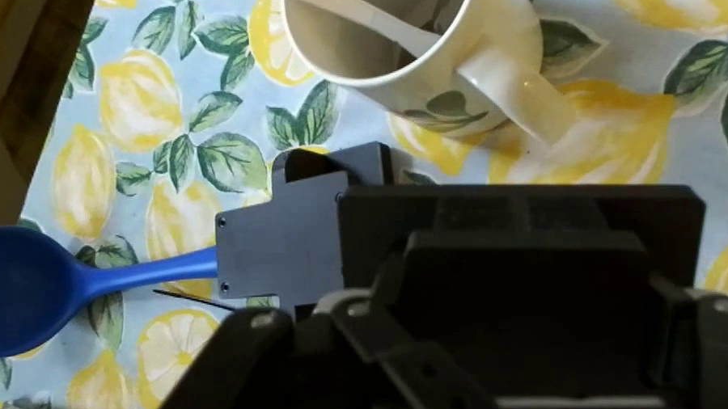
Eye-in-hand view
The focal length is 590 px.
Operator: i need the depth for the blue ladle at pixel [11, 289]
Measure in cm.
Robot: Approx. 42.4 cm.
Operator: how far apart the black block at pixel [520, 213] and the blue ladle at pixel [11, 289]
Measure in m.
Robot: Approx. 0.394 m.
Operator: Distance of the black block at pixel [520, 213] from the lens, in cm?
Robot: Approx. 15.4 cm.
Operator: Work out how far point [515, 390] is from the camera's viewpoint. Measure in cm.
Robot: Approx. 13.8 cm.
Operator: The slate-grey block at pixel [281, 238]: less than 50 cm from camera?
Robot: Yes.
